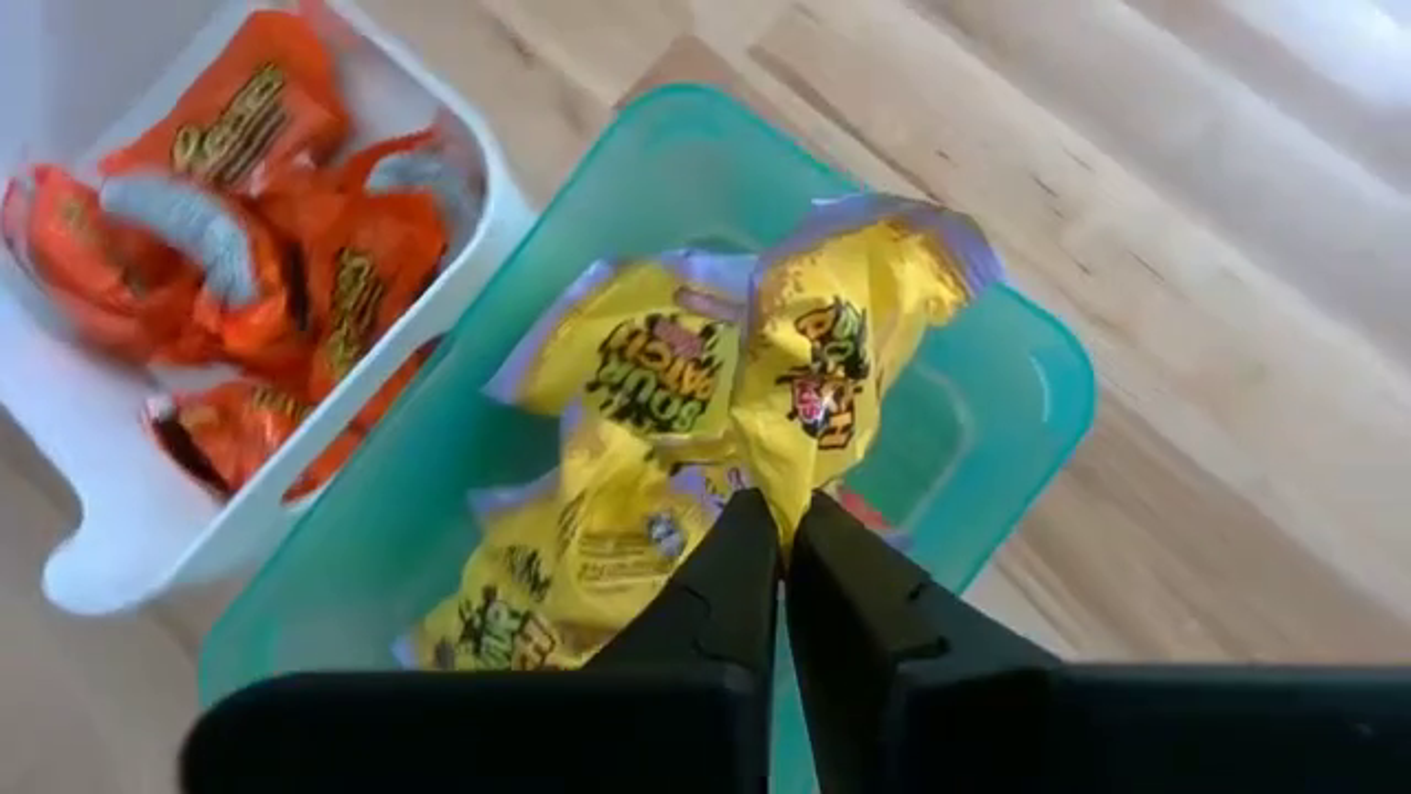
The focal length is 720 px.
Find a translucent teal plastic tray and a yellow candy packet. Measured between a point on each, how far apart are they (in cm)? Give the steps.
Translucent teal plastic tray: pixel (693, 175), depth ≈ 18.6 cm
Yellow candy packet: pixel (885, 263), depth ≈ 11.5 cm
Gap in the image plane ≈ 4.9 cm
Depth gap = 18.6 - 11.5 = 7.1 cm
Straight-line distance = √(gap in the image plane² + depth gap²) = √(4.9² + 7.1²) = 8.6 cm
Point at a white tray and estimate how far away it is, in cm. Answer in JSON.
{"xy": [159, 539], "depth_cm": 18.4}
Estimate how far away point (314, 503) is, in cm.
17.0
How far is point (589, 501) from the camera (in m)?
0.157
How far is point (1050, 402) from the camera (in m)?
0.157
